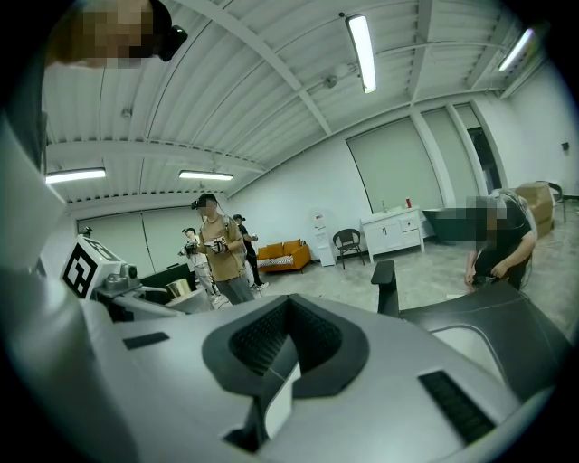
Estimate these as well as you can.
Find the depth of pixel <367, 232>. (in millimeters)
2210
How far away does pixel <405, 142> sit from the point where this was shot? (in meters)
2.014
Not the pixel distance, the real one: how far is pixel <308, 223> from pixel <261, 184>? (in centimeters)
178.3
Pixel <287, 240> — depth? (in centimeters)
363.0
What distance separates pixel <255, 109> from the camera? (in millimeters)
1625
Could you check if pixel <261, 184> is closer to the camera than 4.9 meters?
Yes.
